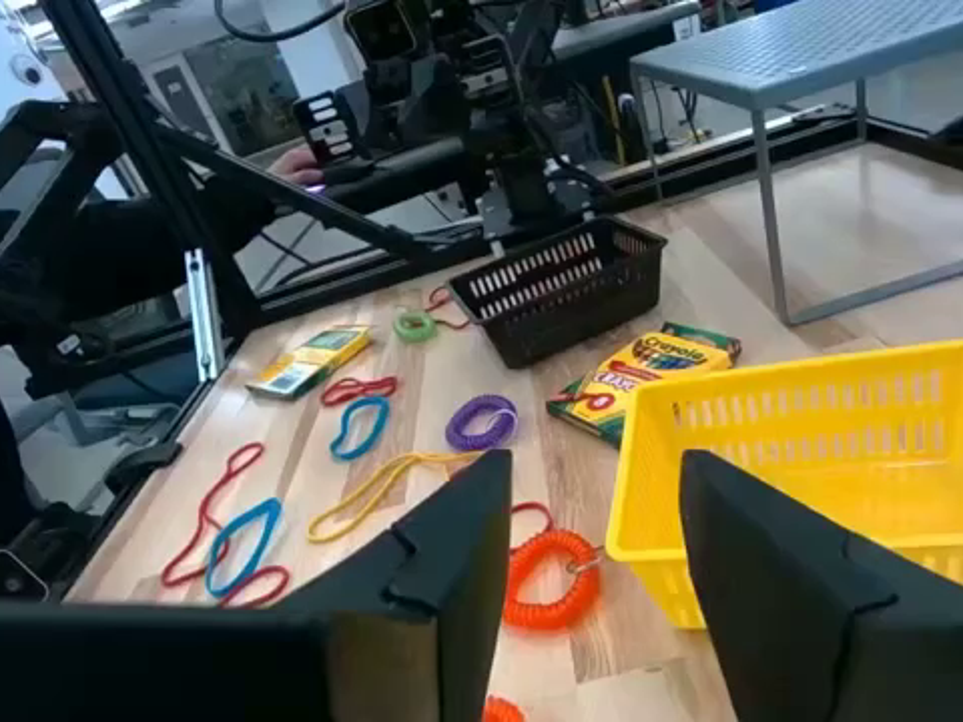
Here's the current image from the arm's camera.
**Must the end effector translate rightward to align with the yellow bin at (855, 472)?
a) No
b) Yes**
b

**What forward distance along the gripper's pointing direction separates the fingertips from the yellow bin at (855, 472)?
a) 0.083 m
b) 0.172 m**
b

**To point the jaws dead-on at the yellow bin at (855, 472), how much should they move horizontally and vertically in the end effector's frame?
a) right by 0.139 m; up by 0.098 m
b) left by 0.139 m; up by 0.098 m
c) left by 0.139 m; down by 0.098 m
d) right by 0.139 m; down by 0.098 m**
d

